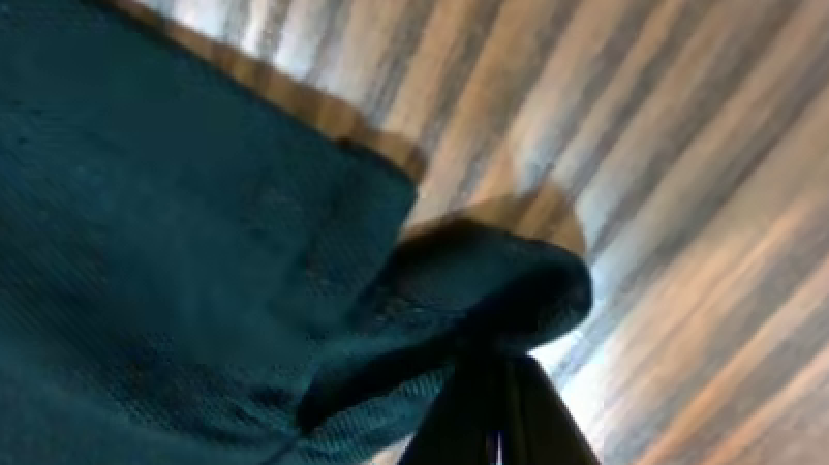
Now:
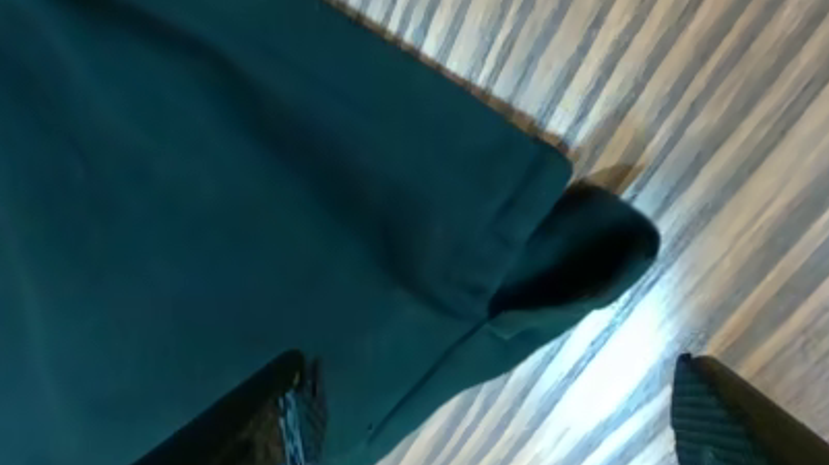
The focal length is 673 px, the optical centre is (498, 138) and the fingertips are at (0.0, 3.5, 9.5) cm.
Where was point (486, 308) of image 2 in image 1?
[294, 421]
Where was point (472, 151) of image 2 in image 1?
[224, 173]
